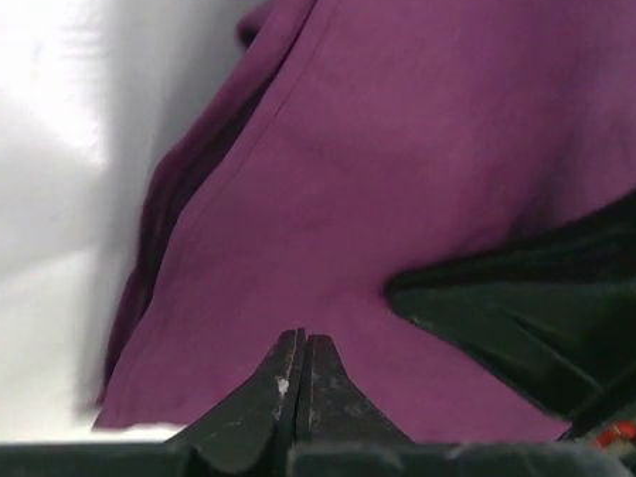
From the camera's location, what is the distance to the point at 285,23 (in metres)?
0.160

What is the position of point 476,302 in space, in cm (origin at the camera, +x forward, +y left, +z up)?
(19.7, -5.7, -2.3)

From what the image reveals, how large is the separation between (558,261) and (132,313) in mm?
142

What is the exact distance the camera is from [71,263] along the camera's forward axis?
16.0cm

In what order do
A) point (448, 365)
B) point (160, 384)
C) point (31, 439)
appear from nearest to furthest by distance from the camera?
1. point (31, 439)
2. point (160, 384)
3. point (448, 365)

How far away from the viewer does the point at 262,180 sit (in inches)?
6.98

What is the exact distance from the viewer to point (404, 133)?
0.197 metres

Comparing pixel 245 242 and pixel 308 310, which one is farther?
pixel 308 310

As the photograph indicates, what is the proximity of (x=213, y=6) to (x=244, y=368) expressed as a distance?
123 millimetres

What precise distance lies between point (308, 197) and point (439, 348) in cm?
9.9

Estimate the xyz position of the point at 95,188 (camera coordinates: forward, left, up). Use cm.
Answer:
(15.7, 6.2, 1.4)

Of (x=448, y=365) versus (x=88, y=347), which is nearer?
(x=88, y=347)

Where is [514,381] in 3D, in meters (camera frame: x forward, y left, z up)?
(0.201, -0.073, -0.053)

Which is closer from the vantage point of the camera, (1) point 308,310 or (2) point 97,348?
(2) point 97,348

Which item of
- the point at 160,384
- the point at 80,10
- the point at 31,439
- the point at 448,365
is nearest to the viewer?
the point at 80,10

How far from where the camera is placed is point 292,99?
0.170m

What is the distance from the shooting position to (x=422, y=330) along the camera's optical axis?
215 millimetres

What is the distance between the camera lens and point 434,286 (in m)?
0.202

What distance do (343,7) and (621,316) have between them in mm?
129

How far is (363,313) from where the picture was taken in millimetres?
220

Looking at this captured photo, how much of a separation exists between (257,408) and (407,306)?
128mm

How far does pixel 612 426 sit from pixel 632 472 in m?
0.371

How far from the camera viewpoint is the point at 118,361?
18.0cm
